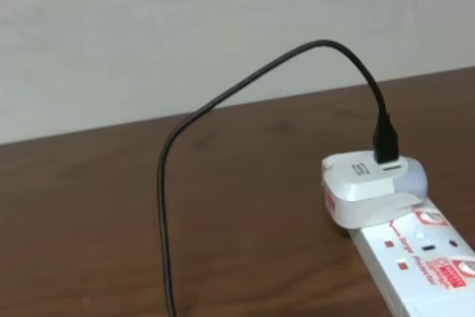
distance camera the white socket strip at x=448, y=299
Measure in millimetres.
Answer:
280 millimetres.
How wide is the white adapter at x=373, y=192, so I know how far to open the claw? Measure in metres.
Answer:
0.07 metres.
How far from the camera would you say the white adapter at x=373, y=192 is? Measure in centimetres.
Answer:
34 centimetres.
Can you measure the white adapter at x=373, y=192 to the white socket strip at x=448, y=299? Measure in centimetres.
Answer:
9 centimetres.
